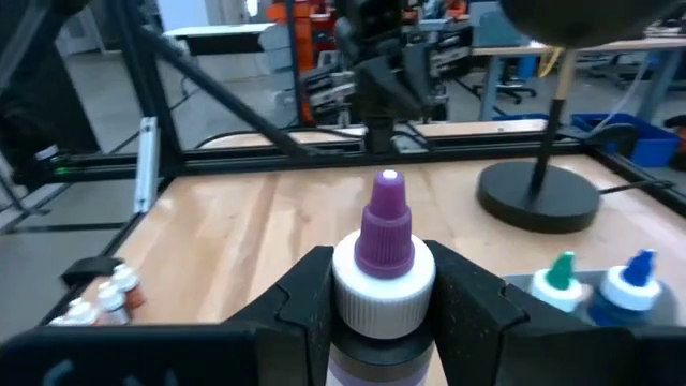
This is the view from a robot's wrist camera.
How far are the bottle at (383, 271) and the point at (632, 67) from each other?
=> About 517.4 cm.
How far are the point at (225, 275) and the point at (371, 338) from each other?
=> About 33.4 cm.
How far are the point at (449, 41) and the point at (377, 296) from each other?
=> About 33.9 cm.
